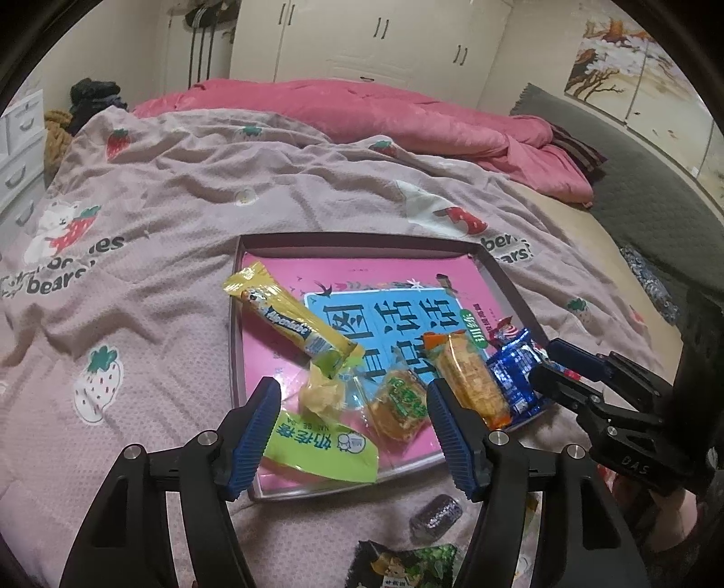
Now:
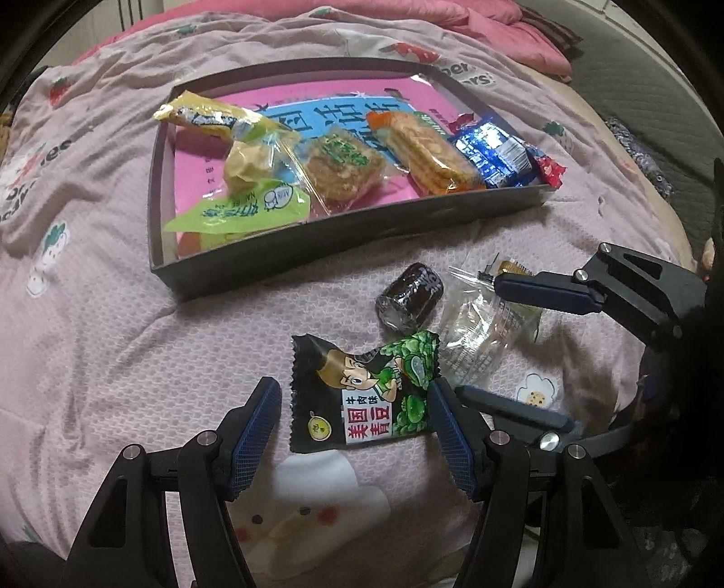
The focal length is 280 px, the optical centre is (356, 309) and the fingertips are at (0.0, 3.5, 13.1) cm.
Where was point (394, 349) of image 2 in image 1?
[424, 555]
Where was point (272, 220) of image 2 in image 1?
[346, 464]
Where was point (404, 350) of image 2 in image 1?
[431, 556]
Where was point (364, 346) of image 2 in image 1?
[397, 545]
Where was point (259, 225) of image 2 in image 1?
[335, 469]
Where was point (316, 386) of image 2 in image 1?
[366, 574]
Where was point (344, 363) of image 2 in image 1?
[390, 561]
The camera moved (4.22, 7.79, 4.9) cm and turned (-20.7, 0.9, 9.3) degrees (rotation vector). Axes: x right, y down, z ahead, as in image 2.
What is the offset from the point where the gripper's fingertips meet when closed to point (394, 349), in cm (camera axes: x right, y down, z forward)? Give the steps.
Same point in image 1: (424, 555)
Lens distortion: too large to triangulate
Estimated depth ≈ 12.0 cm
Right of the camera = (x − centre x) × depth / focal length = (394 − 356) × 12.0 / 280 = 1.6 cm
Down from the camera = (y − centre y) × depth / focal length = (349 − 309) × 12.0 / 280 = 1.7 cm
Offset = (right, down, depth) − fingertips = (1.6, 1.7, 12.0) − (0.0, 3.5, 13.1) = (1.6, -1.8, -1.1) cm
Is that point where the fingertips would close? no
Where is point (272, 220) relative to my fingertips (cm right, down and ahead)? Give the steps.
Same point in image 1: (346, 464)
Lens distortion: too large to triangulate
Estimated depth ≈ 12.7 cm
Right of the camera ≈ -4.1 cm
Down from the camera ≈ -4.4 cm
Offset = (right, down, depth) − fingertips = (-4.1, -4.4, 12.7) − (0.0, 3.5, 13.1) = (-4.1, -7.9, -0.4) cm
Is that point where the fingertips would close? no
